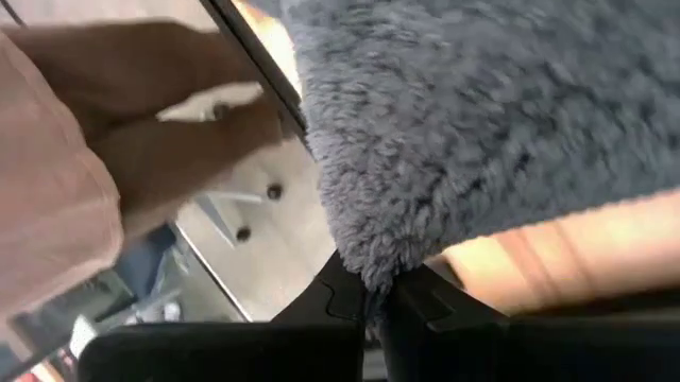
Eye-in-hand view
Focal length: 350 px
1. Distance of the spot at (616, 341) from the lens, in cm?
approx. 3.5 centimeters
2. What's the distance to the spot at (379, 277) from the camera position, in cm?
approx. 8.1 centimeters
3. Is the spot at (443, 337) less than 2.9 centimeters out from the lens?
no
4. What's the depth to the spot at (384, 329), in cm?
approx. 8.4 centimeters
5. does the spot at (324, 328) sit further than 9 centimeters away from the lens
no
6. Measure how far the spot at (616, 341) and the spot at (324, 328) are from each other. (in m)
approx. 0.030 meters
